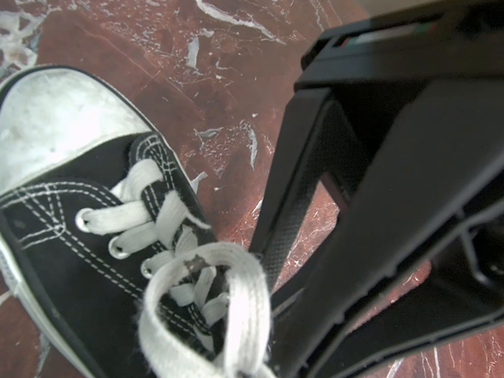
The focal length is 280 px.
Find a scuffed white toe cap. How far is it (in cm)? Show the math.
Position in the image: (61, 112)
Edges: (34, 71), (72, 158)
Size in the image = sqrt((72 - 34)**2 + (158 - 71)**2) = 95 px
Actual size ~ 4.4 cm
Depth = focal length * actual size / size in the image = 280 * 4.4 / 95 = 13.0 cm
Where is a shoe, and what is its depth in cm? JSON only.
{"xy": [67, 165], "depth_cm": 11.8}
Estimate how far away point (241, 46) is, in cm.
24.7
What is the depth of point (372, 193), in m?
0.060
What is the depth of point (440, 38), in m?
0.063
